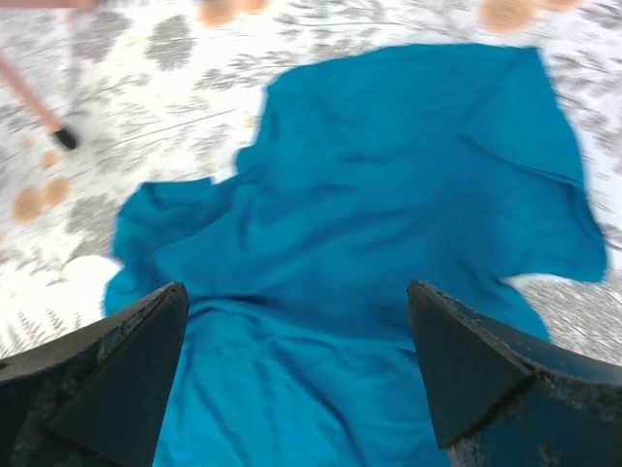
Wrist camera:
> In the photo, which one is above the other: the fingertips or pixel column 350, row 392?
the fingertips
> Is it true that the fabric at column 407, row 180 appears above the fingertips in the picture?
yes
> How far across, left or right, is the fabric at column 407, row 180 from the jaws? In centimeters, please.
right by 8.8
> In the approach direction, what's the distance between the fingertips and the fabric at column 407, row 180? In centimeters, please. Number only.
16.9
